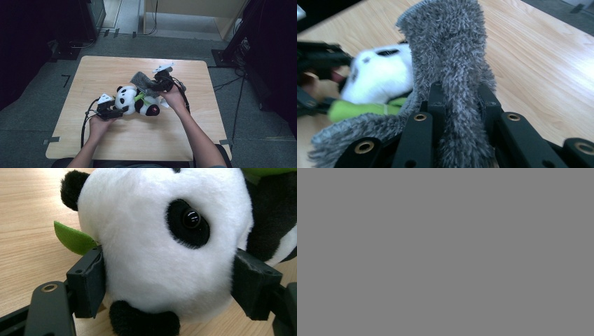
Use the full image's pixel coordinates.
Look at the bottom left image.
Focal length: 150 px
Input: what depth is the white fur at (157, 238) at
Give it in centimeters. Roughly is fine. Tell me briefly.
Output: It's 8 centimetres away.
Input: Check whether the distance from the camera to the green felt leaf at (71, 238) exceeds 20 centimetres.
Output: no
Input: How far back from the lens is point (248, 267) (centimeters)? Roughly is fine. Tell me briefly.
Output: Depth: 7 centimetres.
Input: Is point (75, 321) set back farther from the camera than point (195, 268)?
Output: yes
